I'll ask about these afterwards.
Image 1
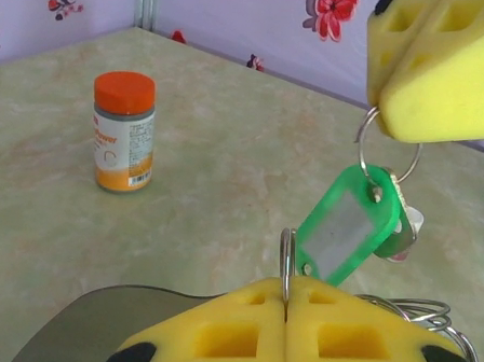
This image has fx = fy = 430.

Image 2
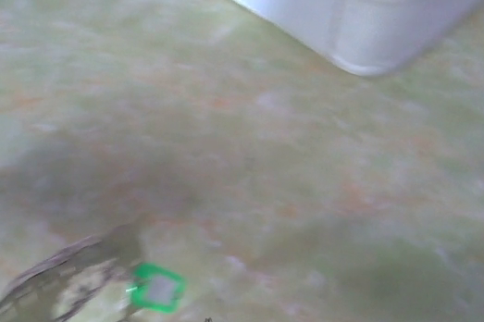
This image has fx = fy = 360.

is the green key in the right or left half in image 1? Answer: Right
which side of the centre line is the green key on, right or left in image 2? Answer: Left
